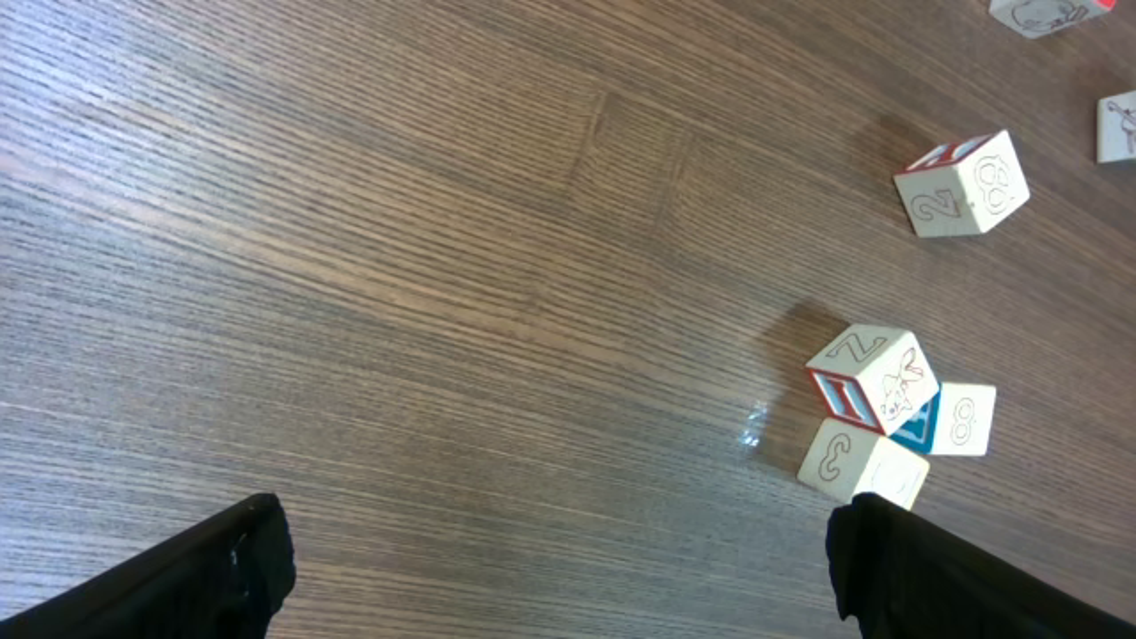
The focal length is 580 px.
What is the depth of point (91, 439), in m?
0.165
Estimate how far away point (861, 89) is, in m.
0.235
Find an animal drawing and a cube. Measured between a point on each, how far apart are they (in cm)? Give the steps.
Animal drawing: at (909, 373), depth ≈ 21.6 cm
Cube: at (858, 462), depth ≈ 21.9 cm
Gap across the image ≈ 3.9 cm
Depth gap = 21.9 − 21.6 = 0.3 cm
Distance = √(gap across the image² + depth gap²) = √(3.9² + 0.3²) = 3.9 cm
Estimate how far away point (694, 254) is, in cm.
21.8
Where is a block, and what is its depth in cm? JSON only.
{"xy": [964, 187], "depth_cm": 21.6}
